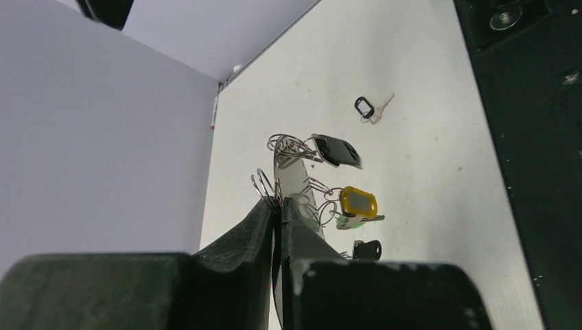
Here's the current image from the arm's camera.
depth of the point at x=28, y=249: 58 cm
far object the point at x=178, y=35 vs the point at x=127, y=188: the point at x=178, y=35
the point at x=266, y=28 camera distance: 82 cm
